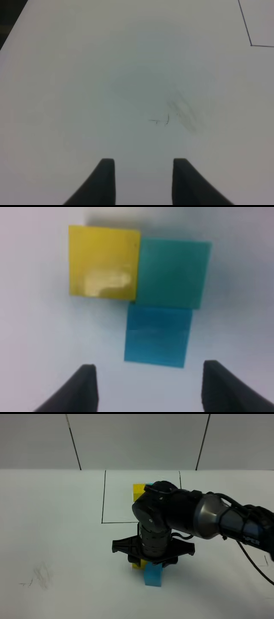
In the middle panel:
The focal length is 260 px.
What distance is the sky-blue cube at x=157, y=335 from the robot's fingertips? (in cm) No need to be exact.
4 cm
What distance is the teal-green cube at x=172, y=273 from the robot's fingertips? (in cm) No need to be exact.
6 cm
What distance is the yellow cube at x=104, y=262 from the robot's fingertips? (in cm) No need to be exact.
7 cm
